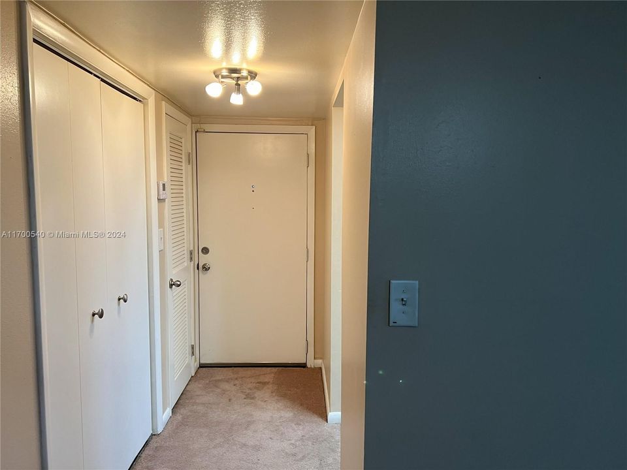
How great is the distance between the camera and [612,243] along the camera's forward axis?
108 cm

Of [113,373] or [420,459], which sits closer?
[420,459]

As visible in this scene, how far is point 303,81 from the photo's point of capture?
6.96 ft

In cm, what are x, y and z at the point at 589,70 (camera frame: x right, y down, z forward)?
(73, -43, 105)

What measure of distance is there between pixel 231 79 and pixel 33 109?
96cm

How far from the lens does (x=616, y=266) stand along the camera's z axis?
1.09 metres

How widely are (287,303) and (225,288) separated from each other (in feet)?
1.74

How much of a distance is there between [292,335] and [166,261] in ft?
4.40

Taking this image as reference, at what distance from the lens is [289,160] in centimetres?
324

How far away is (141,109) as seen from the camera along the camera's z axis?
2168 mm

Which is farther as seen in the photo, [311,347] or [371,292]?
[311,347]

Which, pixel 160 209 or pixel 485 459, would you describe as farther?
pixel 160 209

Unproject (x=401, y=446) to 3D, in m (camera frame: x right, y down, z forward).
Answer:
(0.25, 0.60, 1.13)

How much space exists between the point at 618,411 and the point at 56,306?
182 centimetres

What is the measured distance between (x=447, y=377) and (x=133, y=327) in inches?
64.6

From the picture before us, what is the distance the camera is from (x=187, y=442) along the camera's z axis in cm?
234

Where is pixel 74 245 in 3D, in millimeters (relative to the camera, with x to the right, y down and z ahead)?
(-932, 39, 1552)

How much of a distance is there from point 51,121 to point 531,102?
5.07 ft

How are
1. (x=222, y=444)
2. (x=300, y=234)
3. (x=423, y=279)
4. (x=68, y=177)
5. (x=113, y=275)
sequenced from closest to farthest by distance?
(x=423, y=279) < (x=68, y=177) < (x=113, y=275) < (x=222, y=444) < (x=300, y=234)

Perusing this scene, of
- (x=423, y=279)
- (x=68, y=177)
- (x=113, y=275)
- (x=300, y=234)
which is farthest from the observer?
(x=300, y=234)

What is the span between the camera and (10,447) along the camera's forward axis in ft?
3.93

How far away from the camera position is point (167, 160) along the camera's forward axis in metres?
2.50

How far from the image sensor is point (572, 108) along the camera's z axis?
1.06 m
